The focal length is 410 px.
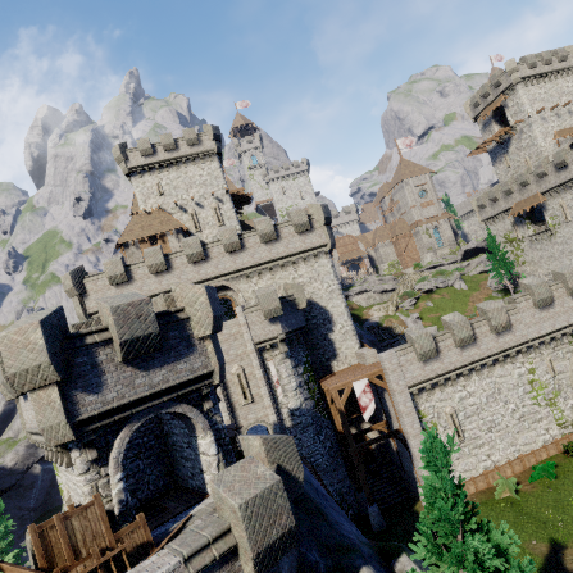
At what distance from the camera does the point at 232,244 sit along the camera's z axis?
33137 millimetres

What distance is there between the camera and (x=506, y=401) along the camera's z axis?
28939 millimetres

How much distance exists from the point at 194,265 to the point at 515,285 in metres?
46.5

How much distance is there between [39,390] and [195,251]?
69.4ft

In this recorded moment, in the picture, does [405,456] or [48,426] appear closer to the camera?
[48,426]

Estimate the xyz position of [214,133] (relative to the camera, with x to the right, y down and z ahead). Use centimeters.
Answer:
(-810, -1737, 4670)

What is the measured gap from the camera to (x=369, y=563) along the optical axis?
13.5m

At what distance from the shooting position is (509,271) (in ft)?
190

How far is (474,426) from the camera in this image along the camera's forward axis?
28.4 metres

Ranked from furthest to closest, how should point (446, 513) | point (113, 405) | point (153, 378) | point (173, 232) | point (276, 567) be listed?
point (173, 232) → point (153, 378) → point (113, 405) → point (276, 567) → point (446, 513)

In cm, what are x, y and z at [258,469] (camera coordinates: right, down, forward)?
(-72, 477, 1082)

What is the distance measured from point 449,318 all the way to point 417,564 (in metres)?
17.3

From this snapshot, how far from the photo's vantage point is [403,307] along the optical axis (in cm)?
6277

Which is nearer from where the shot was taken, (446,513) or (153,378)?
(446,513)

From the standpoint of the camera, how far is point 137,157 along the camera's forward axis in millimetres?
45661

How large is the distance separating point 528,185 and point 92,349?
53710mm

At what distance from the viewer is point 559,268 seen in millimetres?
30575

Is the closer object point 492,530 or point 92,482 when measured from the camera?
point 492,530

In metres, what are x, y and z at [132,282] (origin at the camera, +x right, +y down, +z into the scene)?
(-11.86, -0.34, 32.29)

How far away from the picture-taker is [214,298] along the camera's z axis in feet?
52.4

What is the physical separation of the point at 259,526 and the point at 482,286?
62206 mm

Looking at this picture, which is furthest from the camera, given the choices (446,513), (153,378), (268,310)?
(268,310)

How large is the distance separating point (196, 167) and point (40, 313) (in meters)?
36.9
